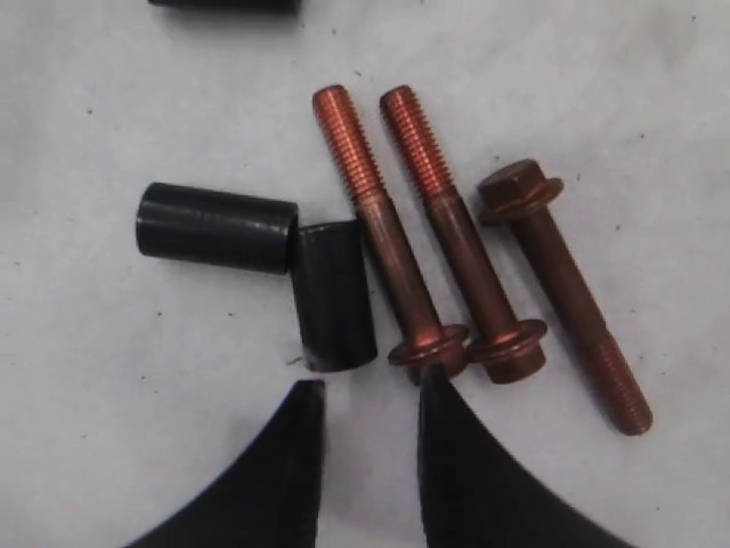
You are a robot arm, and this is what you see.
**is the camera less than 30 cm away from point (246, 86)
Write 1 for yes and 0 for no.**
1

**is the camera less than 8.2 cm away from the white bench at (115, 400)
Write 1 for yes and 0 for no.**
0

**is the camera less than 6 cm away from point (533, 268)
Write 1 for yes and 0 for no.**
0

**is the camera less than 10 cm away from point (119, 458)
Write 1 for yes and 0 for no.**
0

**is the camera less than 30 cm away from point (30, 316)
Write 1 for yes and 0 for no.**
1

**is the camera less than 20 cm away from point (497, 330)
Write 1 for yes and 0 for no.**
1

